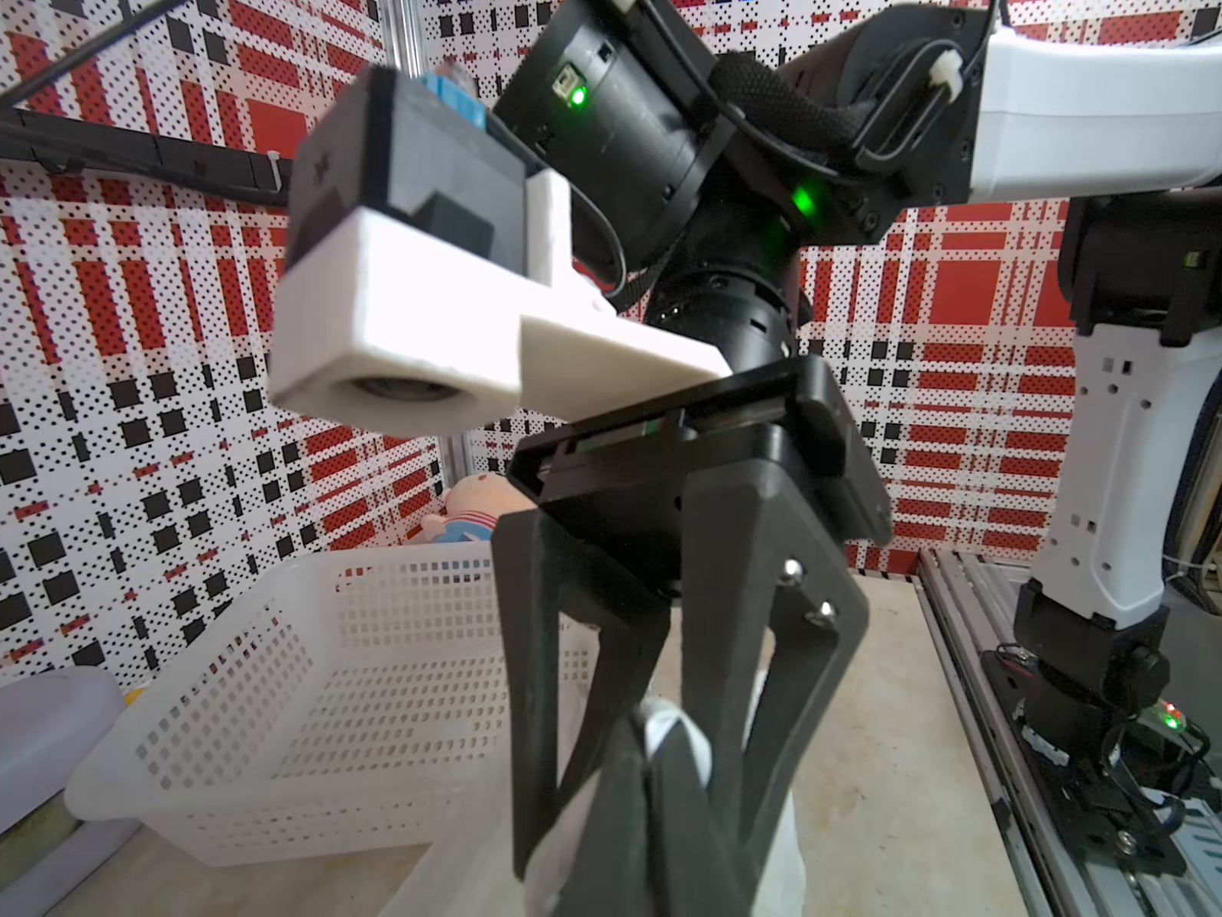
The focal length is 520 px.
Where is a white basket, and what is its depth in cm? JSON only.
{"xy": [317, 690], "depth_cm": 49.3}
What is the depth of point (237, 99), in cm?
50.5
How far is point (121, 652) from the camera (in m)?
0.48
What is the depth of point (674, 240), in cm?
17.6
